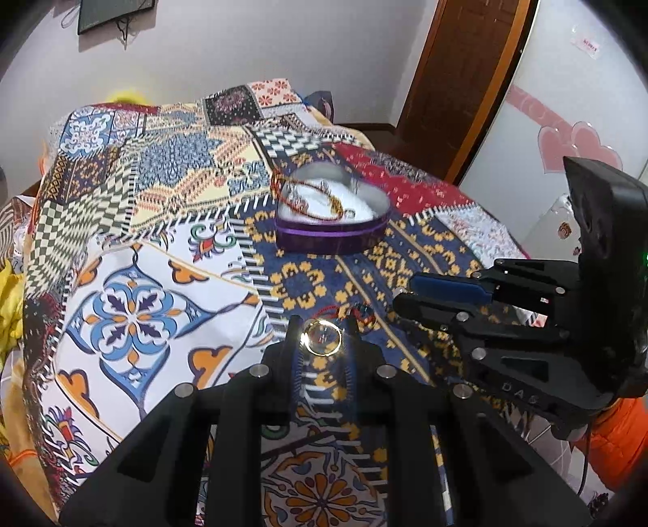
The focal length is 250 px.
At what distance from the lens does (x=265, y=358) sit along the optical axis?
0.290 feet

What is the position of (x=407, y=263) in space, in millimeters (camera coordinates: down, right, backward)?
(1, 70, -203)

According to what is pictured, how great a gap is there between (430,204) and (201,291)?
25.0 cm

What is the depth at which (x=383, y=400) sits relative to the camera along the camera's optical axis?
6.8 cm

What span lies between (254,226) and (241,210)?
28 millimetres

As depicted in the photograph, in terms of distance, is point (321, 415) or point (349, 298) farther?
point (349, 298)

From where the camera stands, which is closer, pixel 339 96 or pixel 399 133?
pixel 339 96

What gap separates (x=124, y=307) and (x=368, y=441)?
6.87 inches

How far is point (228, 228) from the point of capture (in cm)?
21.6

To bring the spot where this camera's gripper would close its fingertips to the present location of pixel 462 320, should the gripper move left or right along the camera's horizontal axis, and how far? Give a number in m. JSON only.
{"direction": "right", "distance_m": 0.072}

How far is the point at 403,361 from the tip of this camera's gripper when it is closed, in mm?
65

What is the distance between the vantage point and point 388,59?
1.398 metres

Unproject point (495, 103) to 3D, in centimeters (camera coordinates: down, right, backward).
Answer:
(-69.1, 74.6, -73.1)

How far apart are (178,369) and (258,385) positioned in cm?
7.2

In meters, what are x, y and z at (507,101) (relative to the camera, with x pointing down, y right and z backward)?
(-0.708, 0.806, -0.696)

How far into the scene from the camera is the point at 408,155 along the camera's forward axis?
1.833 meters

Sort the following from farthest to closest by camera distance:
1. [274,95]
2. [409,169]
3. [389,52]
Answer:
[389,52]
[274,95]
[409,169]

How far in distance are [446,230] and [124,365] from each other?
28.7 cm

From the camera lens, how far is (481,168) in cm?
96.3

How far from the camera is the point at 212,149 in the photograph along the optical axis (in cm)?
27.5

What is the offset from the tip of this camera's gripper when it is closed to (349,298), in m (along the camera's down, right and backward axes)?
(-0.008, 0.018, -0.051)

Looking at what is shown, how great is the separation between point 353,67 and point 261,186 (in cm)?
170.1

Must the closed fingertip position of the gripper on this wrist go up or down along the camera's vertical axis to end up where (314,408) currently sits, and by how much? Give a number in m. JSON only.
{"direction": "down", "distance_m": 0.050}

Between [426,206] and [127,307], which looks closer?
[127,307]

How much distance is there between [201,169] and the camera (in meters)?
0.251

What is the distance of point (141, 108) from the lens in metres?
0.460

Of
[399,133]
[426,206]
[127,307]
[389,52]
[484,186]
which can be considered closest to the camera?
[127,307]
